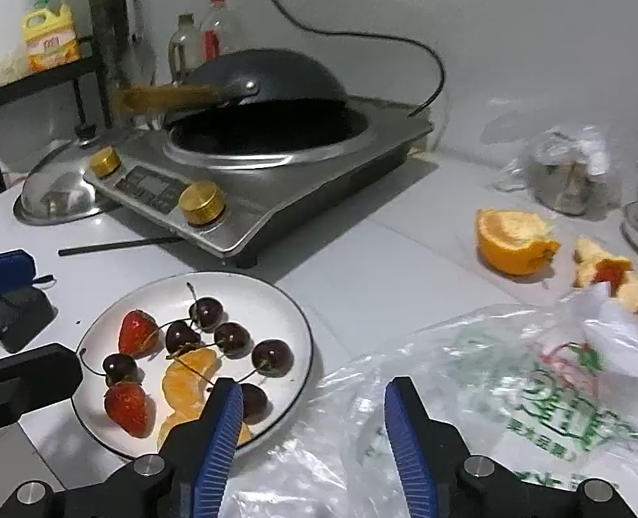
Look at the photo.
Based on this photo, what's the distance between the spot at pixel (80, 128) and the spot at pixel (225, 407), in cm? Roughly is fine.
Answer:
About 67 centimetres.
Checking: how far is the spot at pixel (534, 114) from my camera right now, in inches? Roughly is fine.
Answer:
About 22 inches.
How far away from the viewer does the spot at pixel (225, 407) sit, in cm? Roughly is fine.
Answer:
About 10 centimetres.
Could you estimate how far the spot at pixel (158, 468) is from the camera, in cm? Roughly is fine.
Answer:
About 7 centimetres.
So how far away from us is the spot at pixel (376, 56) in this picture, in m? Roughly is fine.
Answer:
About 0.66 metres.
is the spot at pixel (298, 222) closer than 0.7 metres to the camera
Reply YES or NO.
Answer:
YES.
